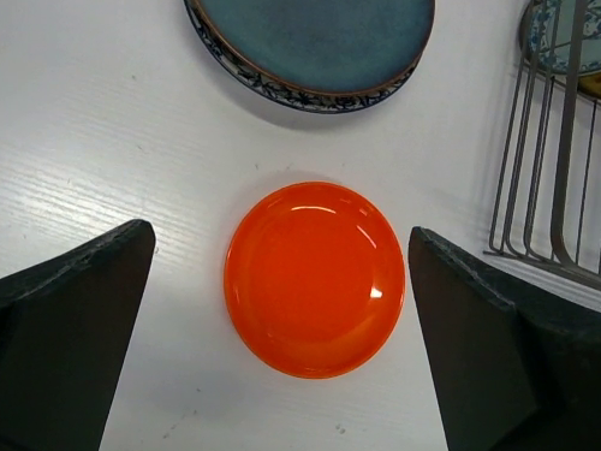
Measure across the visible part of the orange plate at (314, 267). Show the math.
Actual size ≈ 15.0 cm
Edges: (314, 183), (314, 378)
Size in pixels = 378 − 183 = 195 px
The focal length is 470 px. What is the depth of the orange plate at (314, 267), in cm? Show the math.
Depth = focal length × actual size ÷ size in pixels = 470 × 15.0 ÷ 195 = 36.2 cm
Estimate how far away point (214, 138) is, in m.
0.374
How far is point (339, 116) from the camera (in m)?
0.412
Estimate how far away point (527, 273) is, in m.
0.452
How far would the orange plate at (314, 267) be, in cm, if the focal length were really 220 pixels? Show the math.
Depth = focal length × actual size ÷ size in pixels = 220 × 15.0 ÷ 195 = 16.9 cm
